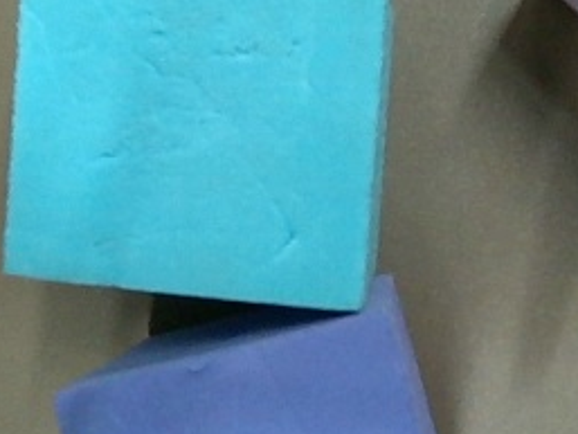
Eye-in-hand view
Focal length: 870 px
camera range to the surface at (363, 275): 143 mm
viewer distance to the surface at (520, 140): 195 mm
the surface at (210, 255) depth estimate: 146 mm
true distance the surface at (520, 140) to the surface at (120, 248): 96 mm
straight-line distance the surface at (210, 255) to the surface at (527, 19): 97 mm
camera range to the surface at (48, 109): 149 mm
camera-to-surface at (120, 248) distance: 148 mm
proximity winner the surface at (192, 165) vs the surface at (527, 19): the surface at (192, 165)
